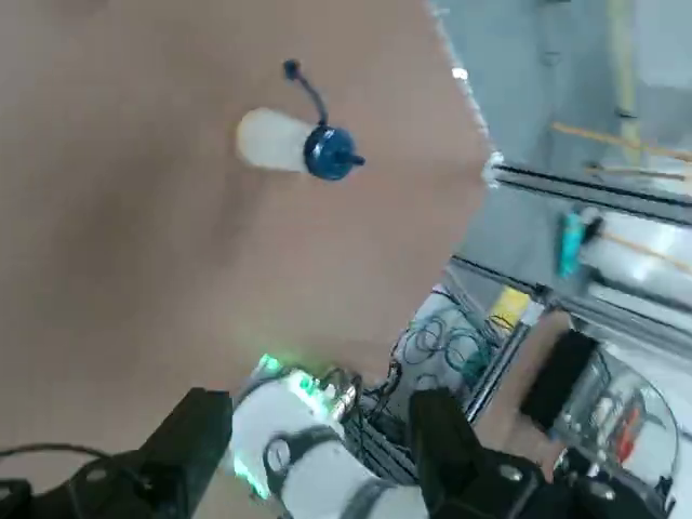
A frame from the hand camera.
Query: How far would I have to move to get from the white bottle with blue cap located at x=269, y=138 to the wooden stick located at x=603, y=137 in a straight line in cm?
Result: Close to 277.3 cm.
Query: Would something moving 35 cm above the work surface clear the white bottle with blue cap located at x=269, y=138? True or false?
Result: true
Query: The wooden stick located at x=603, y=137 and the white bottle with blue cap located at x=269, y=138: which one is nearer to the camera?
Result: The white bottle with blue cap is nearer the lens.
